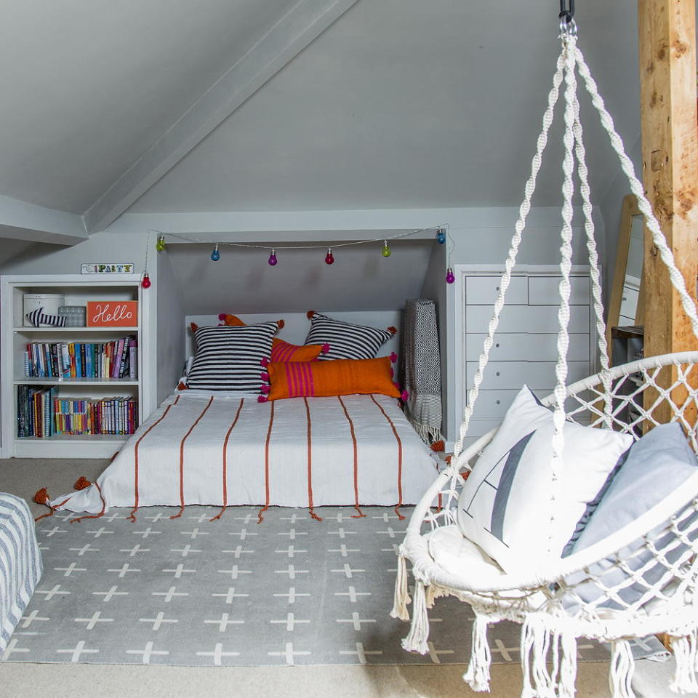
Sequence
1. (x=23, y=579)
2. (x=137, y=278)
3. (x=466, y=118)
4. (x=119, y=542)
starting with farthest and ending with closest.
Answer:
(x=137, y=278), (x=466, y=118), (x=119, y=542), (x=23, y=579)

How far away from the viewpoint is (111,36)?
2.12 meters

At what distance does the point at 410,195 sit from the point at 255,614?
8.38 feet

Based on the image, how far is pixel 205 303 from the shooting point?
4.73m

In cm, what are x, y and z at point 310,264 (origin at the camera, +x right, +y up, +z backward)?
(-26, 57, -439)

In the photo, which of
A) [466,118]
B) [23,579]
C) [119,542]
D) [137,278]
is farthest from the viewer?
[137,278]

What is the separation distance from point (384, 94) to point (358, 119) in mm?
200

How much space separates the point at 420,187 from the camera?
12.3ft

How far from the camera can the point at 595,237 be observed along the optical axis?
3869mm

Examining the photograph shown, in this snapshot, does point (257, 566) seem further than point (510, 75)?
No

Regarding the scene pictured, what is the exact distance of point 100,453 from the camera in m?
4.00

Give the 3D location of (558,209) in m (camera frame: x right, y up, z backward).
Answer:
(1.29, 0.86, -4.00)

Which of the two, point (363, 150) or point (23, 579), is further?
point (363, 150)

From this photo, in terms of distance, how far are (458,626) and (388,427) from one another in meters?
1.34

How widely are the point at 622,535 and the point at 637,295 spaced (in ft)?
8.52

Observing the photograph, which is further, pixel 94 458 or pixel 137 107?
pixel 94 458

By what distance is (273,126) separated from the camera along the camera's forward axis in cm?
324

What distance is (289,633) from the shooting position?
78.0 inches

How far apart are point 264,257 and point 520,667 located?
3.08m

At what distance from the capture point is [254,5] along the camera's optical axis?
8.09 feet

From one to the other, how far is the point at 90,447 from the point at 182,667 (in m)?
2.46

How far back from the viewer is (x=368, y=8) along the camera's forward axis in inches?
104

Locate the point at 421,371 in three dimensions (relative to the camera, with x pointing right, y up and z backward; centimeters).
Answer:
(47, -15, -417)
